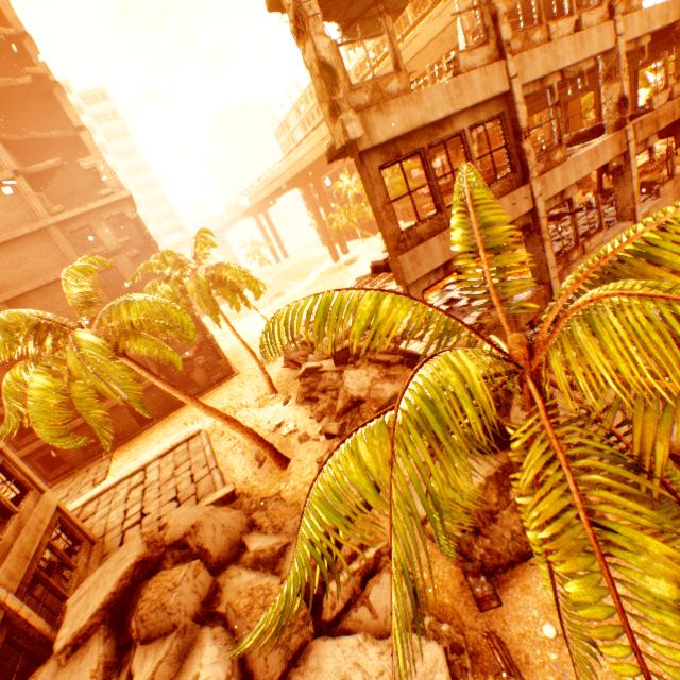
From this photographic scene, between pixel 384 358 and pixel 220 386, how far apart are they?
57.3 ft

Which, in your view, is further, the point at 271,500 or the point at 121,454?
the point at 121,454

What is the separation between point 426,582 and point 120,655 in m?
7.67

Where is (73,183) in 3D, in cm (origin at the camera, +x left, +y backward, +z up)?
(2370, -3028, 1396)

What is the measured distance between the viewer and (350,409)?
50.6 ft

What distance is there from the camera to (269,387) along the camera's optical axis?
21672 millimetres

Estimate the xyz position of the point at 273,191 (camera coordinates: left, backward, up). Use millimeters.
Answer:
(13135, -67250, 29317)

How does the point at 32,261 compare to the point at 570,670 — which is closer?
the point at 570,670

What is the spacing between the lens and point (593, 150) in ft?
34.2

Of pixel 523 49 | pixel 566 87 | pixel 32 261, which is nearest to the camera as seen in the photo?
pixel 523 49

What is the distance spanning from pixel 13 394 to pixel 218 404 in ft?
44.7

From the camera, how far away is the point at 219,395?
87.1ft

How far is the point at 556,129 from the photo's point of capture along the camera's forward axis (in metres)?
9.80

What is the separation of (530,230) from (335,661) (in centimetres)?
1156

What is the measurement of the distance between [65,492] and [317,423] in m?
19.2

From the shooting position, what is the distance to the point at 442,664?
259 inches

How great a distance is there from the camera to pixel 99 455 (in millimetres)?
25312

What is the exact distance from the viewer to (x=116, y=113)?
6219 centimetres

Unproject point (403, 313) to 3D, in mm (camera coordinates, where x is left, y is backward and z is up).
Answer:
(-600, -3227, 247)

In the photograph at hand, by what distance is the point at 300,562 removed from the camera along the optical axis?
3250 mm

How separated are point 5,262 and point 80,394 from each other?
17267mm

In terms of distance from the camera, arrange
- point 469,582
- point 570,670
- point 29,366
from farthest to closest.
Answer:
point 29,366, point 469,582, point 570,670

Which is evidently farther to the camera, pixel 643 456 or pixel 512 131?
pixel 512 131
